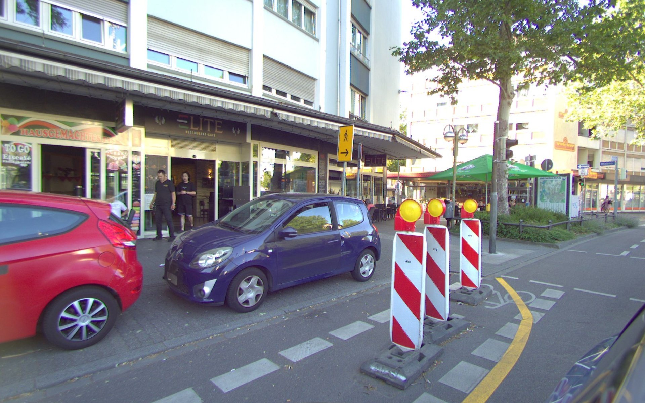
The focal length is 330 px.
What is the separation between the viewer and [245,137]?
10.7 meters

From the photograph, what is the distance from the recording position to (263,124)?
1115 centimetres

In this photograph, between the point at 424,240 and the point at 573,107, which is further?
the point at 573,107

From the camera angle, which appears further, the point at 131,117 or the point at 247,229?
the point at 131,117

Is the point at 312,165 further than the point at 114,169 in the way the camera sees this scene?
Yes

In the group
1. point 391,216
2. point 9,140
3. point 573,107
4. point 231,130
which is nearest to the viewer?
point 9,140

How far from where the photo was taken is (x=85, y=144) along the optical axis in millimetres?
7916

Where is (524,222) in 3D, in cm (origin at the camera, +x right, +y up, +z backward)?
(661, -76, -1067)

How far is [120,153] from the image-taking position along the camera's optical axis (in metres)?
8.41

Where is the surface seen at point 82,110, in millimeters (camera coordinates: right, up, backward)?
(-5529, 1977, -7835)

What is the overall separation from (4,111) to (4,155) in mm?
896

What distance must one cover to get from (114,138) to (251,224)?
566cm

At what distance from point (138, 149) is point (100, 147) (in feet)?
2.79

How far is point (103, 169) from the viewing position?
26.7ft

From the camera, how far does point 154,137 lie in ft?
31.4

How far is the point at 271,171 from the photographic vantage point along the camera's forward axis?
18756 mm

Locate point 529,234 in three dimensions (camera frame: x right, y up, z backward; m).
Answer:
(6.63, -1.12, -10.44)

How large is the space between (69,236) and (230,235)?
1710mm

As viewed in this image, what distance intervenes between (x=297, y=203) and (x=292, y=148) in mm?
7656

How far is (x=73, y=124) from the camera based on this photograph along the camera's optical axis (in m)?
7.73

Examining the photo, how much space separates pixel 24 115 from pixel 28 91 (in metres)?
0.50

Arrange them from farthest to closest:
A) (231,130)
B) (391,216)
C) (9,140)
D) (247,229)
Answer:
(391,216), (231,130), (9,140), (247,229)

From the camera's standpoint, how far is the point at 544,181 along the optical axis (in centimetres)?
1568
